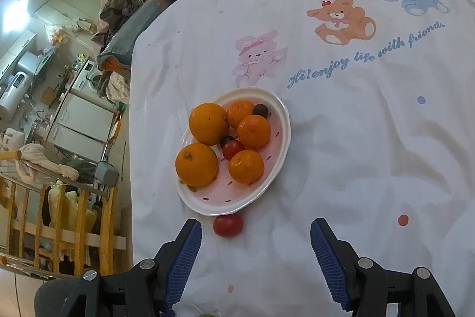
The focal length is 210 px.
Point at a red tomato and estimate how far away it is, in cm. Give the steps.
Position in the image: (227, 226)
Edges: (226, 214), (229, 238)
Apparent size = √((229 − 226)² + (238 − 214)²) = 24 px
Physical size ≈ 2.9 cm
Distance = focal length × physical size / apparent size = 210 × 2.9 / 24 = 25.4 cm
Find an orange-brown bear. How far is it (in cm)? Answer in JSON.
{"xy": [343, 21], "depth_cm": 26.1}
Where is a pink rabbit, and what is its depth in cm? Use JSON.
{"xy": [259, 55], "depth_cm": 34.1}
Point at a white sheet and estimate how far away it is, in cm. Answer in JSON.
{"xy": [332, 153], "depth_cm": 21.7}
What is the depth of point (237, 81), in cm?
34.9
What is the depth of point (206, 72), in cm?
39.9
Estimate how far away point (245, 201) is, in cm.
23.8
